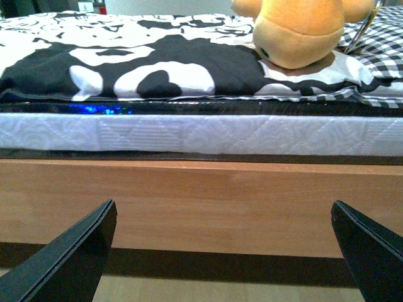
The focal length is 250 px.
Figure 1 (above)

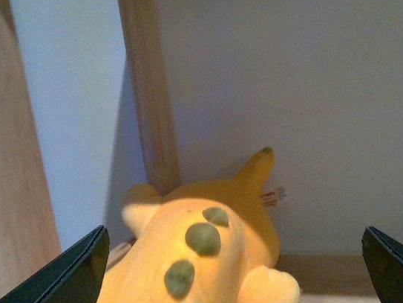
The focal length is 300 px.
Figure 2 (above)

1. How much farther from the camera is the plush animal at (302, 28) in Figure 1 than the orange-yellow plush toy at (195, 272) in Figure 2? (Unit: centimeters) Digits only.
10.3
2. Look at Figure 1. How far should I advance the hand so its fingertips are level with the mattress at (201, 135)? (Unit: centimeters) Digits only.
20.9
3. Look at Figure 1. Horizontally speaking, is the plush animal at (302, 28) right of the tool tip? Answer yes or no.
yes
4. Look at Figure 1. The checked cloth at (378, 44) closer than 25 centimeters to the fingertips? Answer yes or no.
no
